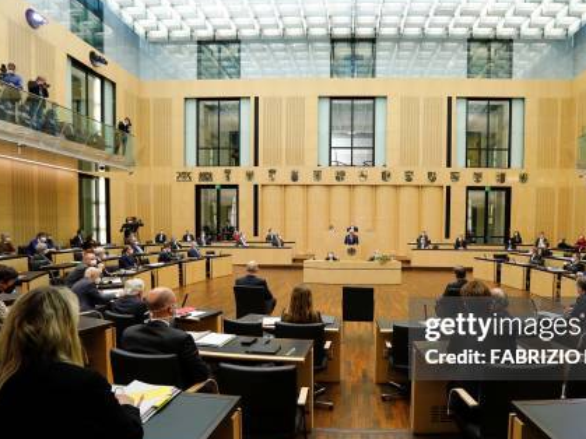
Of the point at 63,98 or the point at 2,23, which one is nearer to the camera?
the point at 2,23

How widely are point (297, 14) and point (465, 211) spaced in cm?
1036

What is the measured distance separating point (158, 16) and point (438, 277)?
1470 cm

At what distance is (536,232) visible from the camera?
700 inches

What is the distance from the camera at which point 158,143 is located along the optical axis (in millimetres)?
20086

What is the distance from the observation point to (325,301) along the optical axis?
9.72 m

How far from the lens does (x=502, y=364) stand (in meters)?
2.48

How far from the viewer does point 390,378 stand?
4716 millimetres

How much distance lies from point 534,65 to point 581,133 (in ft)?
12.1

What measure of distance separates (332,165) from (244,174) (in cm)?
380

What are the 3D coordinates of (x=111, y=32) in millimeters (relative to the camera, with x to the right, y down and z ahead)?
(-7025, -7256, 18422)

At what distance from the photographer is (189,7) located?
1750 centimetres

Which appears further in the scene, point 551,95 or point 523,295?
point 551,95

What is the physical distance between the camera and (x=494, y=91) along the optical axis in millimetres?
18215

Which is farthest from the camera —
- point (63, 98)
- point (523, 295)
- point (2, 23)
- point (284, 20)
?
point (284, 20)

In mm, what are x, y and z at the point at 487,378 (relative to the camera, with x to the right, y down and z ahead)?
(1141, 931, 2454)

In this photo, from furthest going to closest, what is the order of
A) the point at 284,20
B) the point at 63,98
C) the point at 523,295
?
the point at 284,20, the point at 63,98, the point at 523,295

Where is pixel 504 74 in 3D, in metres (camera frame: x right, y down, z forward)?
(9.13, -6.23, 18.68)

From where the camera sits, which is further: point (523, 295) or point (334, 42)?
point (334, 42)

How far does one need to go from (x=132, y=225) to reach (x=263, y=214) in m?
5.24

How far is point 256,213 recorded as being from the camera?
1924 centimetres

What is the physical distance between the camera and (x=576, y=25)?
17.4m

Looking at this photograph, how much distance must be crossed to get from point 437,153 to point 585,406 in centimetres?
1745
